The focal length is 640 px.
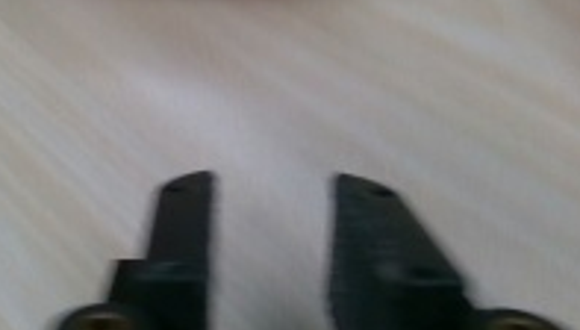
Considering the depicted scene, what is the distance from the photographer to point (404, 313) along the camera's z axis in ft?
0.244

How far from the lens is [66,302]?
0.126m

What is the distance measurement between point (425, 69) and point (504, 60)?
0.019 metres

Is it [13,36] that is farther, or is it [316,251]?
[13,36]

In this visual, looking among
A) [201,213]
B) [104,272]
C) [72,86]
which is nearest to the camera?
[201,213]

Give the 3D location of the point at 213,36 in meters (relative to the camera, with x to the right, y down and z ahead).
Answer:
(-0.020, -0.032, 0.160)

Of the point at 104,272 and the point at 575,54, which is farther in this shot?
the point at 575,54

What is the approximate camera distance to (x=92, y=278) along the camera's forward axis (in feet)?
0.422

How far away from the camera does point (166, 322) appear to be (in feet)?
0.241

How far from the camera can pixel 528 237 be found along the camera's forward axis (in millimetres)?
140

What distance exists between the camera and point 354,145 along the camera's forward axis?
0.147 m

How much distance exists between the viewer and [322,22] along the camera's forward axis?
0.163 metres

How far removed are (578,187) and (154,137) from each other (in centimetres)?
9.3

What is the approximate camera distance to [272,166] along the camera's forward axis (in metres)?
0.144

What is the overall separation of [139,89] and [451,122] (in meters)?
0.073

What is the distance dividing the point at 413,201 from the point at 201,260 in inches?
2.92

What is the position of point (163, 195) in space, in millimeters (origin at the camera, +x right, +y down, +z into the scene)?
(-19, 5, 94)

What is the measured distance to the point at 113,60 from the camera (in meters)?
0.155

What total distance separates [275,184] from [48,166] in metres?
0.052

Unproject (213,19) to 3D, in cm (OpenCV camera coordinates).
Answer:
(-2.0, -3.7, 16.2)

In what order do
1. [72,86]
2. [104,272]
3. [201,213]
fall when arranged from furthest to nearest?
[72,86]
[104,272]
[201,213]

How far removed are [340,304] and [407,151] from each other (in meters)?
0.060
